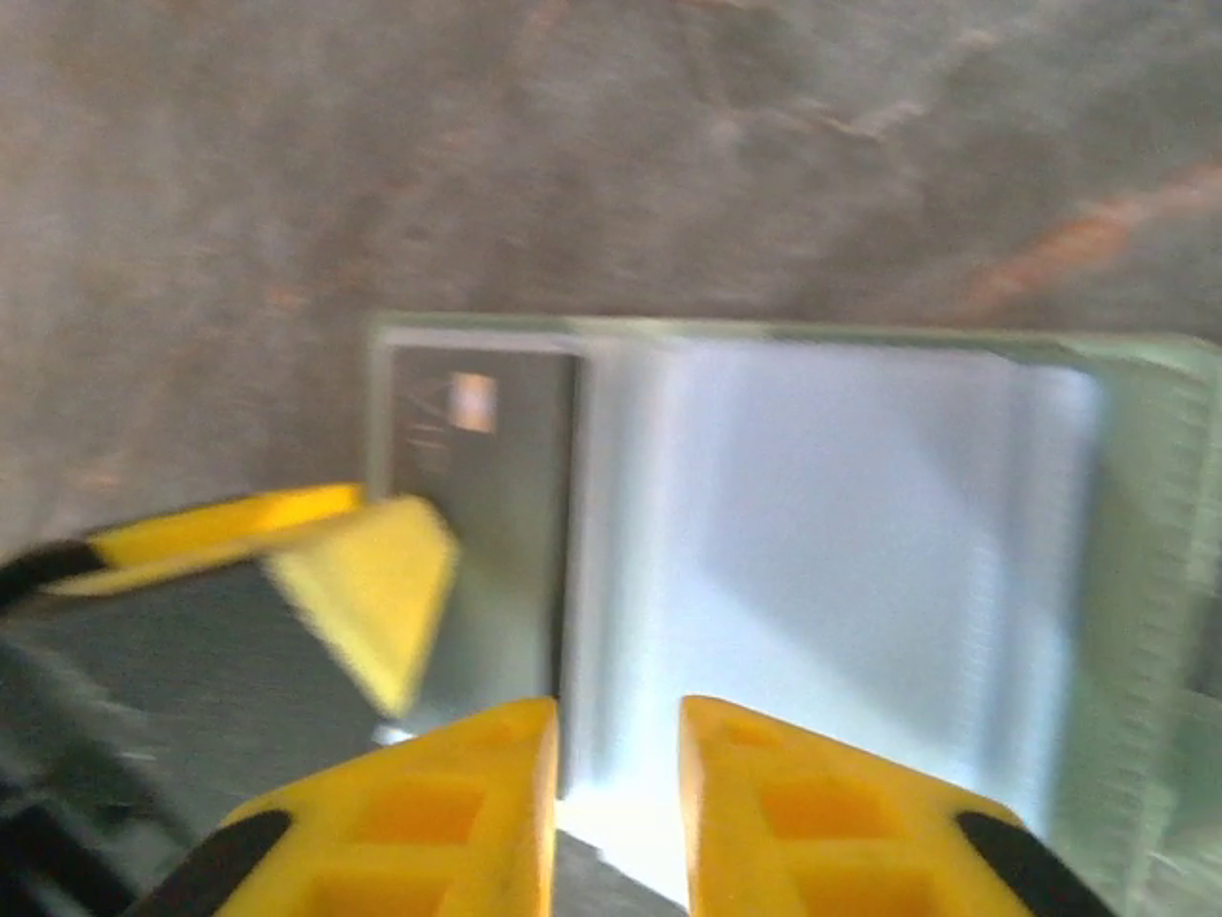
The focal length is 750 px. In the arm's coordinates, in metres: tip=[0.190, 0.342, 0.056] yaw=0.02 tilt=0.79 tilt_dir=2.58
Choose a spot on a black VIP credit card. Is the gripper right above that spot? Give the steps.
Black VIP credit card: pixel (482, 444)
Spot straight below the gripper: (745, 670)
Offset right in the image ~ -0.058 m
Offset up in the image ~ 0.034 m
Image right, in the arm's axes = (cos(yaw), sin(yaw)) = (cos(0.02), sin(0.02)) = (1.000, 0.020)
Image up, in the arm's axes = (-sin(yaw), cos(yaw)) = (-0.020, 1.000)
Move = offset right * image right + offset up * image up = -0.058 * (1.000, 0.020) + 0.034 * (-0.020, 1.000) = (-0.059, 0.033) m
New position = tip + move = (0.190, 0.342) + (-0.059, 0.033) = (0.131, 0.375) m
Distance to move = sqrt((-0.059)**2 + 0.033**2) = 0.068 m
Lined up (within 0.02 m)? 0.068 >= 0.02, so no
